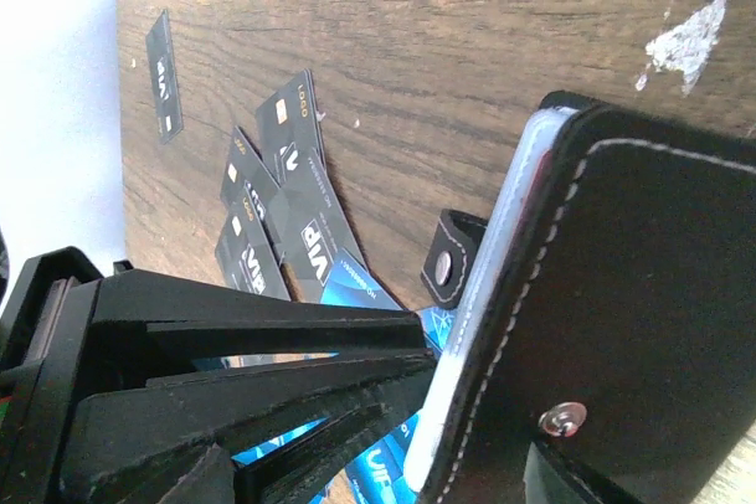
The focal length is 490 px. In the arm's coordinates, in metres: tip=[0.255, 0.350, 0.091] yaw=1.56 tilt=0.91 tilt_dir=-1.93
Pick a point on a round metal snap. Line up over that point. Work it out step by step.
Round metal snap: at (562, 421)
Going straight down, the gripper lands at: (413, 458)
Gap right in the picture ≈ 0.022 m
Gap up in the picture ≈ 0.011 m
Picture right, in the arm's axes = (cos(yaw), sin(yaw)) = (cos(1.56), sin(1.56)) = (0.011, 1.000)
Picture up, in the arm's axes = (-sin(yaw), cos(yaw)) = (-1.000, 0.011)
Move = gap right × picture right + gap up × picture up = 0.022 × (0.011, 1.000) + 0.011 × (-1.000, 0.011) = (-0.011, 0.022) m
Target = tip + move = (0.255, 0.350) + (-0.011, 0.022) = (0.244, 0.372) m
Length of the move = √((-0.011)² + 0.022²) = 0.025 m
Lined up before the move (within 0.02 m)? 0.025 ≥ 0.02, so no
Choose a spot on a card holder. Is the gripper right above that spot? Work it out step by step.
Card holder: at (628, 309)
Going straight down, the gripper lands at: (413, 458)
Gap right in the picture ≈ 0.030 m
Gap up in the picture ≈ 0.033 m
Picture right, in the arm's axes = (cos(yaw), sin(yaw)) = (cos(1.56), sin(1.56)) = (0.011, 1.000)
Picture up, in the arm's axes = (-sin(yaw), cos(yaw)) = (-1.000, 0.011)
Move = gap right × picture right + gap up × picture up = 0.030 × (0.011, 1.000) + 0.033 × (-1.000, 0.011) = (-0.033, 0.030) m
Target = tip + move = (0.255, 0.350) + (-0.033, 0.030) = (0.222, 0.380) m
Length of the move = √((-0.033)² + 0.030²) = 0.045 m
Lined up (within 0.02 m)? 0.045 ≥ 0.02, so no
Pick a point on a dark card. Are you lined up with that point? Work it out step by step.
Dark card: at (289, 130)
Going straight down, the gripper lands at: (413, 458)
Gap right in the picture ≈ -0.155 m
Gap up in the picture ≈ 0.092 m
Picture right, in the arm's axes = (cos(yaw), sin(yaw)) = (cos(1.56), sin(1.56)) = (0.011, 1.000)
Picture up, in the arm's axes = (-sin(yaw), cos(yaw)) = (-1.000, 0.011)
Move = gap right × picture right + gap up × picture up = -0.155 × (0.011, 1.000) + 0.092 × (-1.000, 0.011) = (-0.094, -0.154) m
Target = tip + move = (0.255, 0.350) + (-0.094, -0.154) = (0.161, 0.196) m
Length of the move = √((-0.094)² + (-0.154)²) = 0.180 m
Lined up (within 0.02 m)? 0.180 ≥ 0.02, so no
